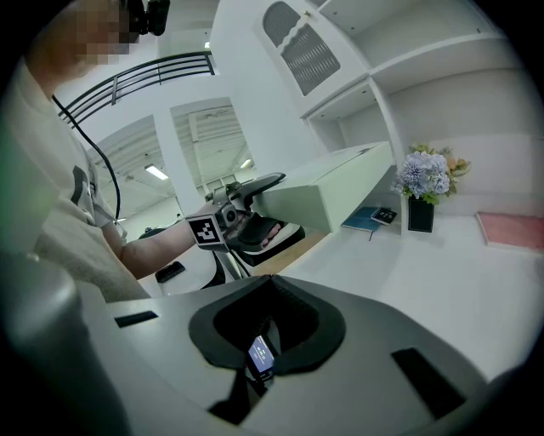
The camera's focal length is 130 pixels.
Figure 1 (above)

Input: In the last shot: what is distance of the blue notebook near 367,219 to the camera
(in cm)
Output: 45.7
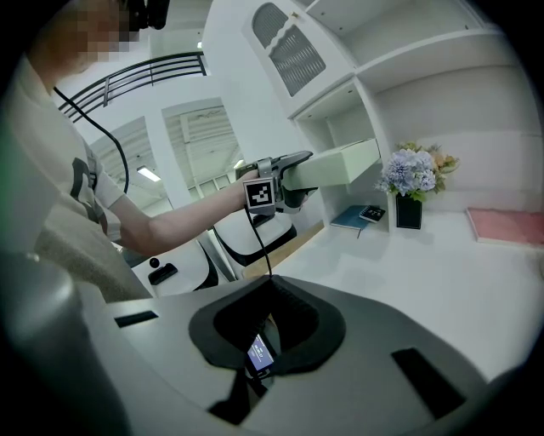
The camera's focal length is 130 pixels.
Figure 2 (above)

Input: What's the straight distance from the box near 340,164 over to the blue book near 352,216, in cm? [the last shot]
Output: 38.3
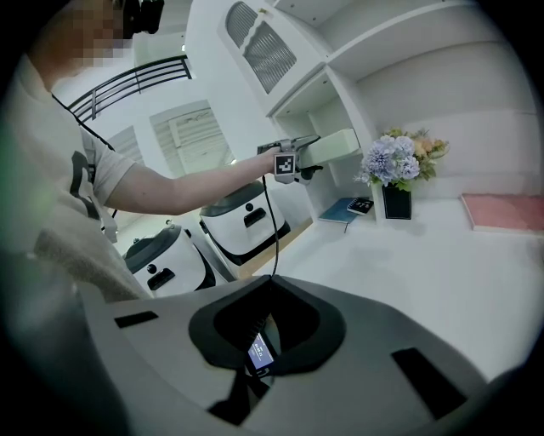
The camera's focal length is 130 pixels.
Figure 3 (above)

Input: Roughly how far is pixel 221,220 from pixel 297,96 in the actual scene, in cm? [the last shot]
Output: 68.5
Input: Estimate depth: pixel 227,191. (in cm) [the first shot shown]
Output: 22.0
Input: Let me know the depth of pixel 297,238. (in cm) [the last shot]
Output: 50.2
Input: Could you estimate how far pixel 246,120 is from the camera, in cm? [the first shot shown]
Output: 117.8
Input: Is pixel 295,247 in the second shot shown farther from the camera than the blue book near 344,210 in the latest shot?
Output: yep
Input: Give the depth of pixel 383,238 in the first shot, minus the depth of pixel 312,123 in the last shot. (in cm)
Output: -16.3
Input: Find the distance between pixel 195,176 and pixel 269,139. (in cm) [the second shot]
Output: 391.7
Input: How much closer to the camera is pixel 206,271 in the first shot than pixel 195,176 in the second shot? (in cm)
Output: 318.6
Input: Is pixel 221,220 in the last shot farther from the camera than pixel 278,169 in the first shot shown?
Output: nope
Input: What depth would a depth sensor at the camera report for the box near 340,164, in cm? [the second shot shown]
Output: 19.7
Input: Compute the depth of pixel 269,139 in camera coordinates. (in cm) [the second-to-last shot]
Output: 93.1
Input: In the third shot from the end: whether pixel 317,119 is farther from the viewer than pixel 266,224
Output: yep
